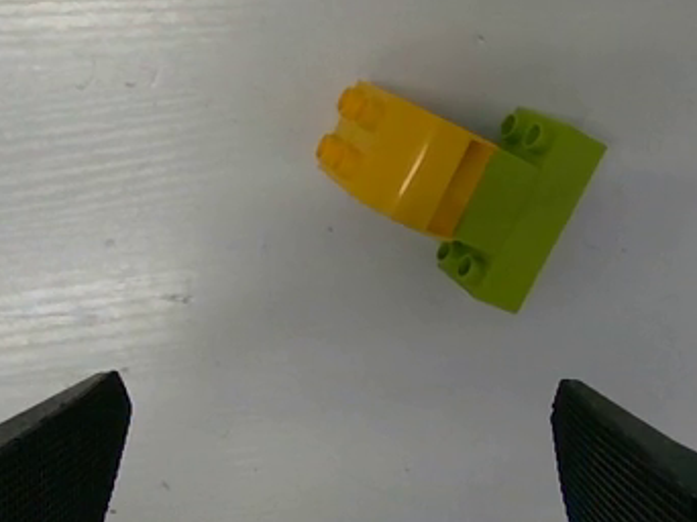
Suppose the robot spins its wrist half a turn around the camera's viewing axis. Would the loose lime green brick near 524,209 then appear right or left of the loose orange-yellow brick near 392,164?
Left
Which direction word would guide someone correctly about where the loose lime green brick near 524,209 is relative to the loose orange-yellow brick near 392,164, right or left?
Right
